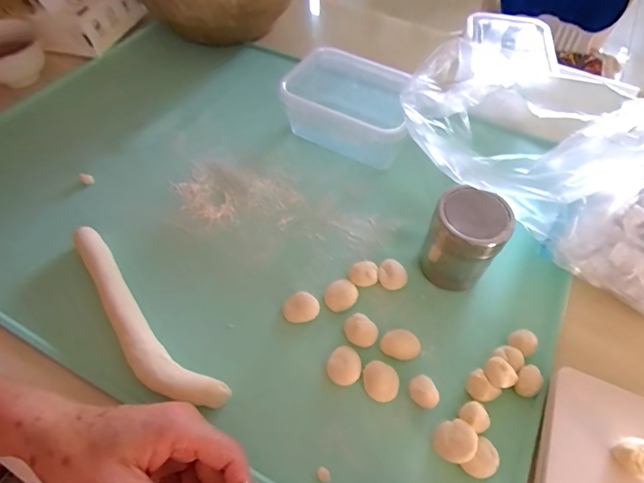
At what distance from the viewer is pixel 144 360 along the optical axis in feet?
1.118

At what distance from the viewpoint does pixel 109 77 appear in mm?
732

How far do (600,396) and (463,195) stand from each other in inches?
7.78

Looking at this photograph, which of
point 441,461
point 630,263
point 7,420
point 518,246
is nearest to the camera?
point 7,420

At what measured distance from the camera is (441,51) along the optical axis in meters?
0.385

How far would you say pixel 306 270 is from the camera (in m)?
0.412

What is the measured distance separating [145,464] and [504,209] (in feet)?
1.099

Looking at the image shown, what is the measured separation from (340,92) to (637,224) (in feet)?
1.271

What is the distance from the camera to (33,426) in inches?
10.45

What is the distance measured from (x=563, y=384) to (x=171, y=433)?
0.303 metres

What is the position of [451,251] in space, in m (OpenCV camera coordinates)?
(0.118, 0.010, 0.342)

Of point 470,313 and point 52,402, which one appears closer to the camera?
point 52,402

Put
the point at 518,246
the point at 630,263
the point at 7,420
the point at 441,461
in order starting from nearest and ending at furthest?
the point at 7,420 → the point at 441,461 → the point at 630,263 → the point at 518,246

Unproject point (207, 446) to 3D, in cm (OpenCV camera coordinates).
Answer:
(-7.6, 13.8, 26.5)

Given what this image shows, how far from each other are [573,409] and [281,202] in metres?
0.341

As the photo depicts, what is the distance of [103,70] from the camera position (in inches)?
29.12

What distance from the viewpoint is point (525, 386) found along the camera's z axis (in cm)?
32.2

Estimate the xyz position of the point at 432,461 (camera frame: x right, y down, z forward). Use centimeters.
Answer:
(8.9, 17.6, 30.5)

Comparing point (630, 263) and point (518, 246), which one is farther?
point (518, 246)

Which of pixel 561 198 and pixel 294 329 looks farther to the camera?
pixel 294 329

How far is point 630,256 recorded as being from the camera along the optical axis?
1.106ft

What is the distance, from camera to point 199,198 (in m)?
0.472

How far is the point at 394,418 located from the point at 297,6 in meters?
0.728
